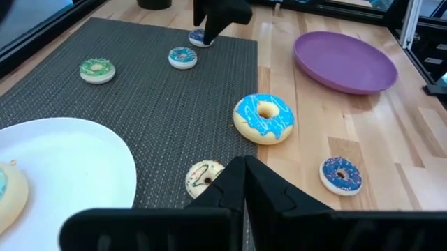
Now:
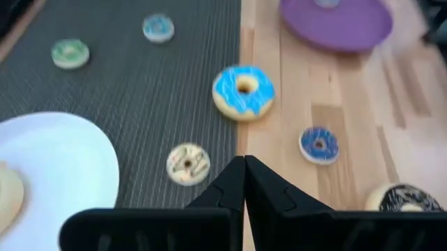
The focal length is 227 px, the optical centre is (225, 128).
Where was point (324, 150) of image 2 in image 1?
[347, 180]
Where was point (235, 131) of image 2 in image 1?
[255, 153]
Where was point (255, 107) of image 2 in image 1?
[276, 130]
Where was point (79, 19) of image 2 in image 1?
[109, 43]
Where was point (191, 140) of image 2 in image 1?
[210, 159]
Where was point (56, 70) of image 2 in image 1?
[81, 83]
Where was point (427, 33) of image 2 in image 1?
[427, 84]
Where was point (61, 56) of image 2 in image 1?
[88, 71]
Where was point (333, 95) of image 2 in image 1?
[349, 130]
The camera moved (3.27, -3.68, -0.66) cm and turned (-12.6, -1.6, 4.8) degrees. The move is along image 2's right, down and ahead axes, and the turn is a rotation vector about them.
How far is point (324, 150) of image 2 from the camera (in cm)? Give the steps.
In image 1: (347, 180)
Lens distortion: small
With the camera's turn undone = (347, 180) rotated by (12.6, 1.6, -4.8) degrees = (355, 119)
Shift in x = 355 - 324 = 31 px
Pixels from centre = 355 - 225 = 130 px
Depth = (focal length · move right - pixels from centre · move ahead) / shift = (227 · 3.27 - 130 · (-0.66)) / 31 = (742.29 - (-85.8)) / 31 = 828.09 / 31 = 26.7 cm
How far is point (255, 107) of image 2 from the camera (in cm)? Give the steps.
In image 1: (276, 130)
Lens distortion: small
With the camera's turn undone = (276, 130) rotated by (12.6, 1.6, -4.8) degrees = (282, 75)
Shift in y = 75 - 107 = -32 px
Pixels from centre = 75 - 128 = -53 px
Depth = (focal length · move down - pixels from centre · move ahead) / shift = (227 · (-3.68) - (-53) · (-0.66)) / (-32) = (-835.36 - 34.98) / (-32) = -870.34 / (-32) = 27.2 cm
